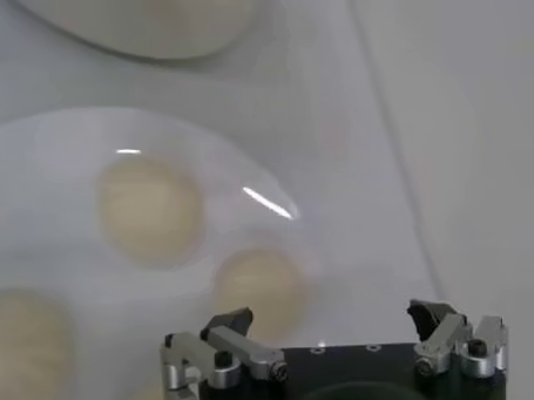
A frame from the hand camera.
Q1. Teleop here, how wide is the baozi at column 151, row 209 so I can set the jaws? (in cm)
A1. 9.0

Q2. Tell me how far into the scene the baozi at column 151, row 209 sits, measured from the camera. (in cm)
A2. 32.1

